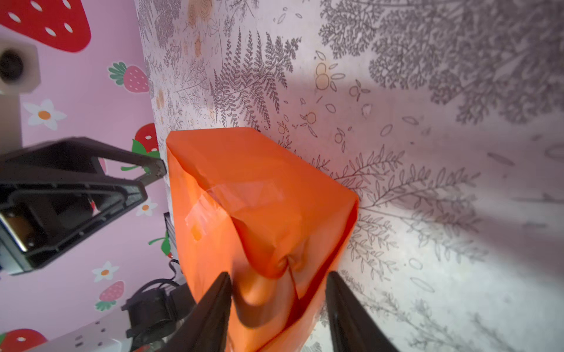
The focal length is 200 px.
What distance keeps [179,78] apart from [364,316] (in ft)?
1.287

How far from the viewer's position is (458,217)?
96mm

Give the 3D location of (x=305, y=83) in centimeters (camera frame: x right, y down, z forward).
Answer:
(2.0, -6.2, 14.8)

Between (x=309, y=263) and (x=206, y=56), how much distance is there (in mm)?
263

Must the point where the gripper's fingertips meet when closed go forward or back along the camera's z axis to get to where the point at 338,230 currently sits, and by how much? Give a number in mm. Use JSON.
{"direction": "forward", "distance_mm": 19}

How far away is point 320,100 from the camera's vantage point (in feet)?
0.461

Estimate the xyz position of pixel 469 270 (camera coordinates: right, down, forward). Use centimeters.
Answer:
(9.3, 4.5, 9.6)

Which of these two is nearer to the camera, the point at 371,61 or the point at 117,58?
the point at 371,61

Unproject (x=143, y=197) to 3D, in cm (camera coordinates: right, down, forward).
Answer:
(-11.3, 1.9, 16.5)

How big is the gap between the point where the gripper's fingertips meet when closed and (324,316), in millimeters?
118

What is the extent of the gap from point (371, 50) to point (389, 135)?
0.045m

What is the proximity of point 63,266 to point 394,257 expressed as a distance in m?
0.815

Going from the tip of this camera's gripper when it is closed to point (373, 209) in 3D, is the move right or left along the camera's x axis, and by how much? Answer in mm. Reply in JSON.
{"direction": "right", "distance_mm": 60}

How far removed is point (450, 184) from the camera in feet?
0.314

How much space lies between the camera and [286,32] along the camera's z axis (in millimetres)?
151

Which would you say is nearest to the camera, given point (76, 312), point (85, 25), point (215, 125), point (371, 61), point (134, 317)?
point (371, 61)

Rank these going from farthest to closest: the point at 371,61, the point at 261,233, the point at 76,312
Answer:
the point at 76,312
the point at 371,61
the point at 261,233

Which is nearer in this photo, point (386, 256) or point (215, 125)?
point (386, 256)

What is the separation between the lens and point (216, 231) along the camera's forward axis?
0.327 ft

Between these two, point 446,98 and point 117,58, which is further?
point 117,58

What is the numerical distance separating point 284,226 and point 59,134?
667 millimetres

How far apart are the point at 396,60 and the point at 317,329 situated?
217 mm

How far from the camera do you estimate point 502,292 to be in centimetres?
8.9

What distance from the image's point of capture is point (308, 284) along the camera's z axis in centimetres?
10.0

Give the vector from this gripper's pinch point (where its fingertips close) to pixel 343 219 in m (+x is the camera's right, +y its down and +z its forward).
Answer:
(0.038, -0.024, 0.022)

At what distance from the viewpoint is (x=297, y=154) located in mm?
167

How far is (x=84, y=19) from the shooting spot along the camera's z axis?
458 mm
